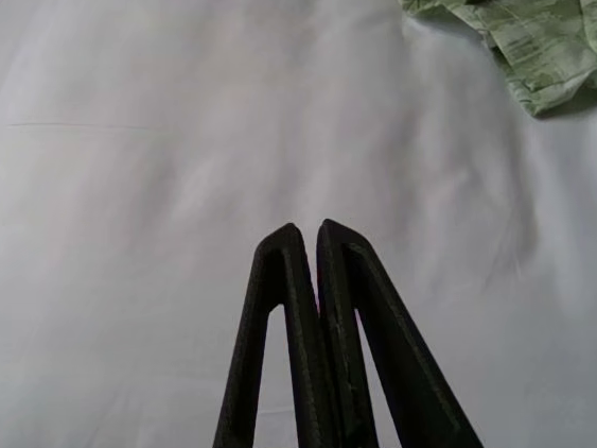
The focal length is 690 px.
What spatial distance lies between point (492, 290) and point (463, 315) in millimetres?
23

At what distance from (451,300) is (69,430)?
0.180 m

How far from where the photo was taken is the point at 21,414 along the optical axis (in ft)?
0.833

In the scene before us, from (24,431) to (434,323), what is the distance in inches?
7.19

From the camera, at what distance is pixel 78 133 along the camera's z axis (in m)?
0.352

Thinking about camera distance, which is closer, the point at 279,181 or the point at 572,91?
the point at 279,181

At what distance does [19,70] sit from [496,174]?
0.270 m

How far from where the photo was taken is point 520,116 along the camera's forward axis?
1.412 feet

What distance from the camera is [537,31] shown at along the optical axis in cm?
44.8

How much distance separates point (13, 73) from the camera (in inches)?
14.76

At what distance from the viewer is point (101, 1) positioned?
43.6 cm

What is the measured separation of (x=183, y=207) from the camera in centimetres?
33.1

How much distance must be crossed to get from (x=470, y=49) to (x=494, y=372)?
0.244 metres

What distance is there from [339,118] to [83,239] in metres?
0.166

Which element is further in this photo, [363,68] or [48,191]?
[363,68]

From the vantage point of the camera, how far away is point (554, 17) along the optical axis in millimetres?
462

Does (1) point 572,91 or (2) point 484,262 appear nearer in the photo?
(2) point 484,262

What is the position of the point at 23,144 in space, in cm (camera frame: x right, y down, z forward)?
(-13.9, -4.0, 34.0)

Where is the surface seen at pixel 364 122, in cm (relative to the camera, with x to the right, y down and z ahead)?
(3.5, -5.7, 40.0)

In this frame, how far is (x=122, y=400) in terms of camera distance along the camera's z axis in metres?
0.262

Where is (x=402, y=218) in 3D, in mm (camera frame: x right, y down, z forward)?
(51, -2, 356)
